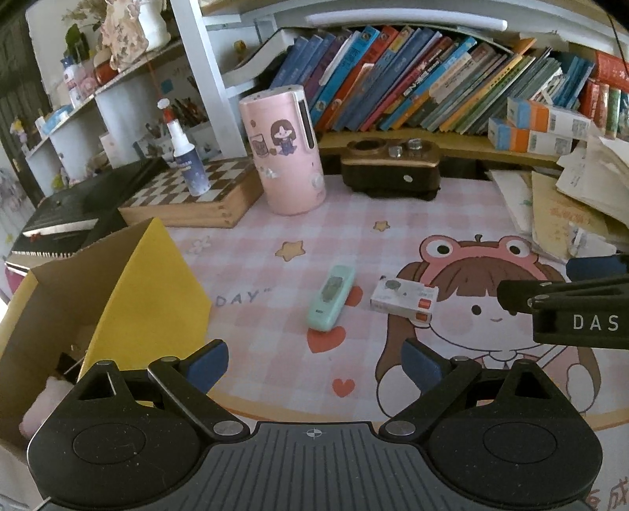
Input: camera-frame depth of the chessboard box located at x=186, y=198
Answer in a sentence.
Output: The chessboard box located at x=186, y=198 has a depth from the camera of 15.9 in.
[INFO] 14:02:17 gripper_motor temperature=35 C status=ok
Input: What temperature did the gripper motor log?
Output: 35 °C
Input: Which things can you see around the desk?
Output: There are books, a pink cylindrical container, a chessboard, a pale green handheld device, small boxes, papers, a marker-like bottle and an open yellow and brown box.
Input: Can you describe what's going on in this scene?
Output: A black robotic gripper faces a desk covered with a pink checked mat printed with a cartoon girl. A few small items sit on the mat, with an open box on the left and a row of books on a shelf at the back. More shelves with assorted objects are off to the left.
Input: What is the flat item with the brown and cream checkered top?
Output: A wooden chessboard box
